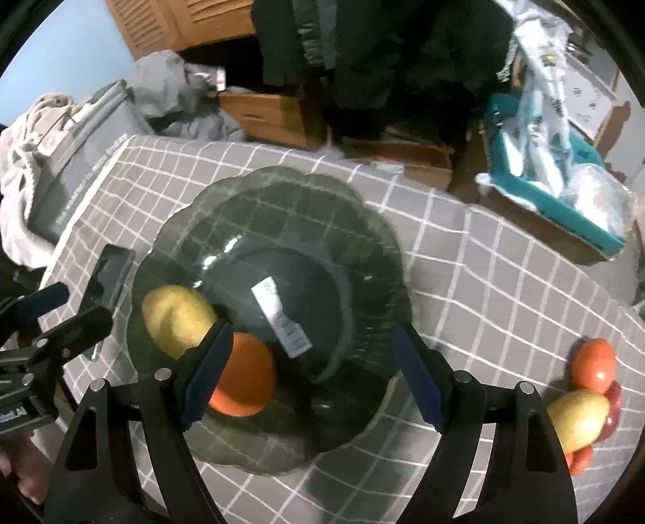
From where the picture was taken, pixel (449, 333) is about 16.3 cm away.
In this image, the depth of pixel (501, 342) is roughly 16.2 cm.
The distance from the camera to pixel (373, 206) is 22.1 cm.
